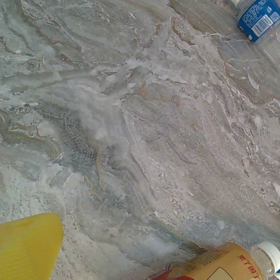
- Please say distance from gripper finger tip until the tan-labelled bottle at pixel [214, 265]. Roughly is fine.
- 142 mm
